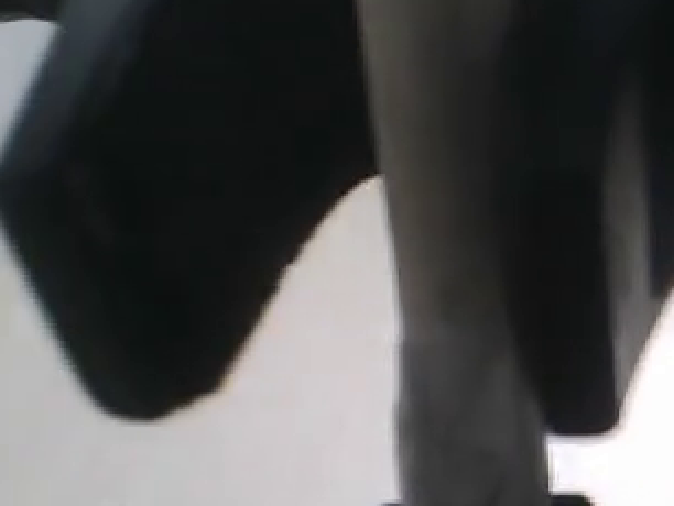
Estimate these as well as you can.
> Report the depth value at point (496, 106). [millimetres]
73 millimetres
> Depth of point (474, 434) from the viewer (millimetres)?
82 millimetres
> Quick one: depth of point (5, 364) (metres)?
0.565 metres
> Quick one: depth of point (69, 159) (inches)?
2.9 inches
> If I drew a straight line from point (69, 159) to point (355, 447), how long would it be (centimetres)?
40.7 centimetres
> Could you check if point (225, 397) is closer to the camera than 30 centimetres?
Nope
